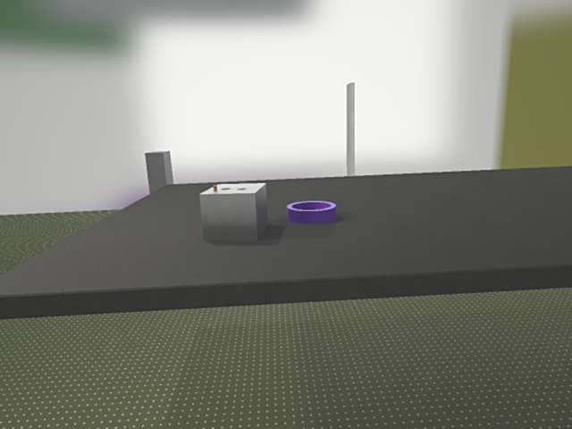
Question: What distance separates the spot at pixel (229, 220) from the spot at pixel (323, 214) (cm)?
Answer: approximately 18.2 centimetres

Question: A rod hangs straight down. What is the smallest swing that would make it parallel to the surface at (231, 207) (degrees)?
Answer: approximately 0°

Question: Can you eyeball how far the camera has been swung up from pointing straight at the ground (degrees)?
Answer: approximately 77°

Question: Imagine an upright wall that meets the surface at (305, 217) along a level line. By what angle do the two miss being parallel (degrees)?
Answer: approximately 0°

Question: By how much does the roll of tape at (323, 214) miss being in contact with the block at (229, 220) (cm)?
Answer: approximately 4.3 centimetres

